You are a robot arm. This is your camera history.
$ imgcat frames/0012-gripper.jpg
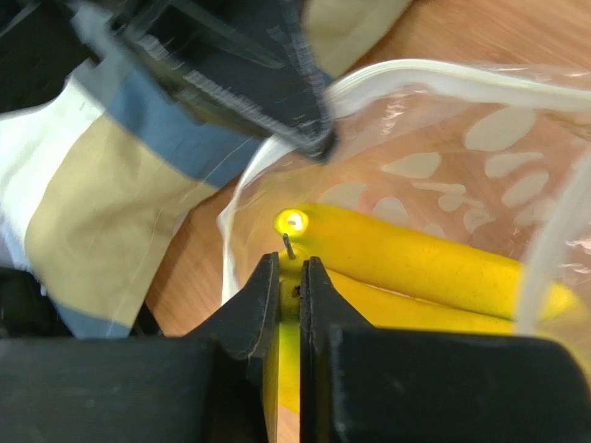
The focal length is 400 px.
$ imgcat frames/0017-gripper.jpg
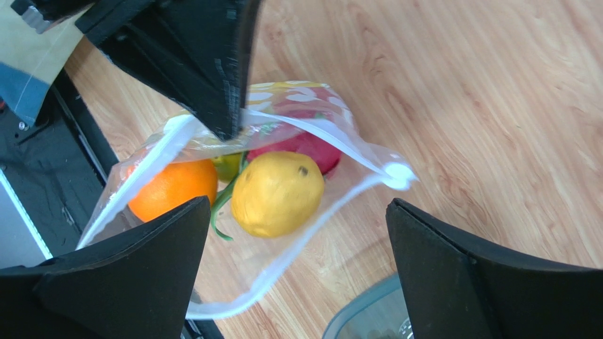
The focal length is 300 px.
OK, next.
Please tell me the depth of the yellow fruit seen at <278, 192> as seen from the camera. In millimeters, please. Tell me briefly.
215 millimetres or so.
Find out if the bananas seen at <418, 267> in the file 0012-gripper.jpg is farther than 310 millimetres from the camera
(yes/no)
no
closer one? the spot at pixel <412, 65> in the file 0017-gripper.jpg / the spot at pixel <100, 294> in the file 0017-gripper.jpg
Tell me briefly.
The spot at pixel <100, 294> in the file 0017-gripper.jpg, I think.
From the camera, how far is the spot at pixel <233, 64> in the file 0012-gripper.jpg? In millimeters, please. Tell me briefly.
Close to 146 millimetres.
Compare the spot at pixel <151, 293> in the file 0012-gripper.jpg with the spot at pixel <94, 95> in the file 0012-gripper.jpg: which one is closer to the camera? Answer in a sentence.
The closer one is the spot at pixel <94, 95> in the file 0012-gripper.jpg.
